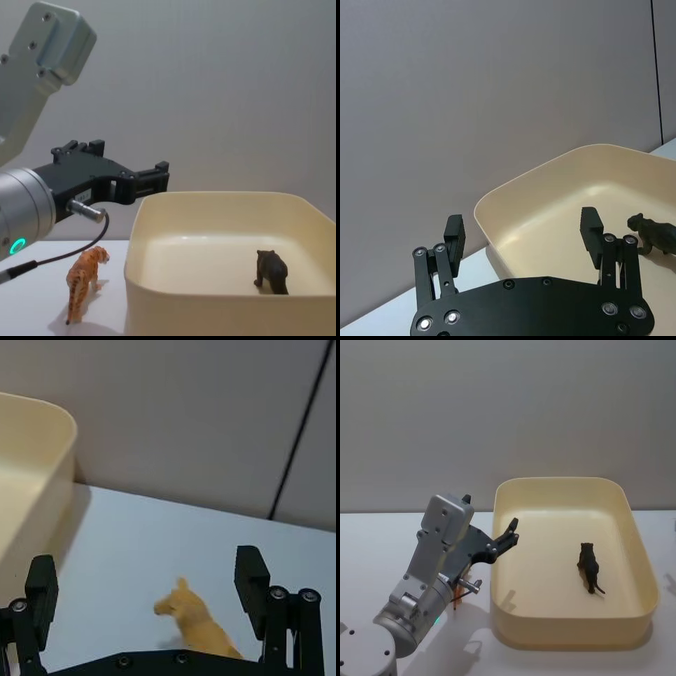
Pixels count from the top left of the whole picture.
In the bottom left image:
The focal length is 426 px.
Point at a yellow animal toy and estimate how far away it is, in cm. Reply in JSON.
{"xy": [198, 624], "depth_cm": 22.8}
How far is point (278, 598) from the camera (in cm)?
14.7
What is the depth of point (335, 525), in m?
0.355
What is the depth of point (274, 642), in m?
0.133
